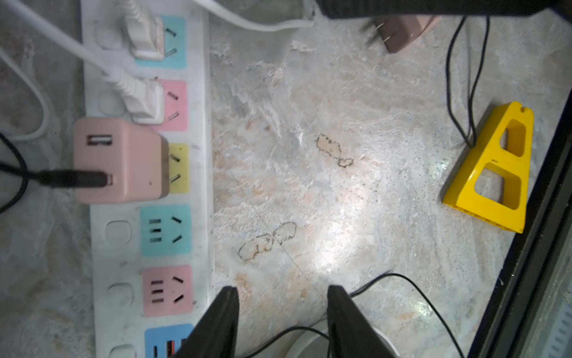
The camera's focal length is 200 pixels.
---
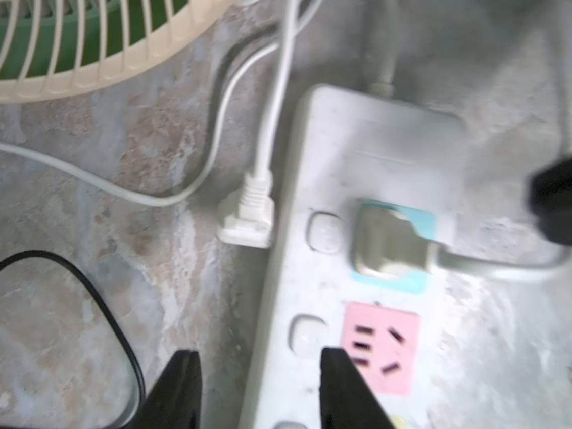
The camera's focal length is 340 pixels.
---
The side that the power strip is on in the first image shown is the left.
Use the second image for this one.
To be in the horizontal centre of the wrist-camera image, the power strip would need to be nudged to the left.
